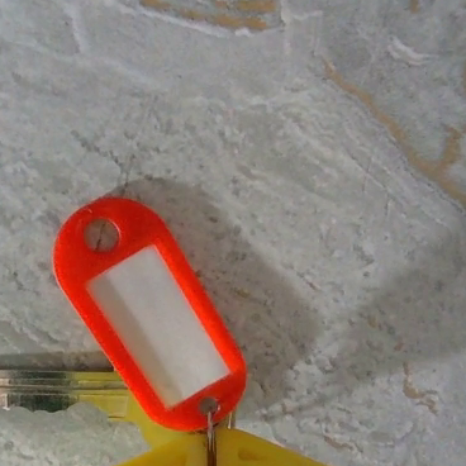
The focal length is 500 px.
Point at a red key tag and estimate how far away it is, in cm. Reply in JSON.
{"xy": [124, 275], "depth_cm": 8.9}
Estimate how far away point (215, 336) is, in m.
0.09
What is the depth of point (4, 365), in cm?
9.4
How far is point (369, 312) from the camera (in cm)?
10.3
